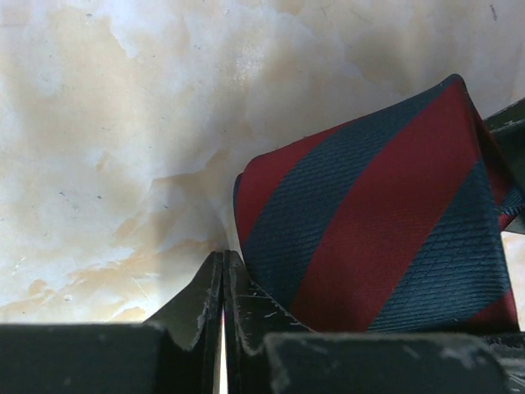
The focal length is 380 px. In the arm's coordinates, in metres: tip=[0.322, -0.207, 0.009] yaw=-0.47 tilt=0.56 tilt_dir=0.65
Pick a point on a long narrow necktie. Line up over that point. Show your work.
Long narrow necktie: at (377, 206)
Going straight down, the gripper lands at: (219, 255)
Gap right in the picture ≈ 0.030 m
Gap up in the picture ≈ 0.036 m
Picture right, in the arm's axes = (cos(yaw), sin(yaw)) = (cos(-0.47), sin(-0.47)) = (0.892, -0.453)
Picture up, in the arm's axes = (-sin(yaw), cos(yaw)) = (0.453, 0.892)
Move = gap right · picture right + gap up · picture up = 0.030 · (0.892, -0.453) + 0.036 · (0.453, 0.892) = (0.043, 0.019) m
Target = tip + move = (0.322, -0.207) + (0.043, 0.019) = (0.365, -0.188) m
Distance to move = √(0.043² + 0.019²) = 0.047 m
Already lined up (within 0.02 m)? 0.047 ≥ 0.02, so no
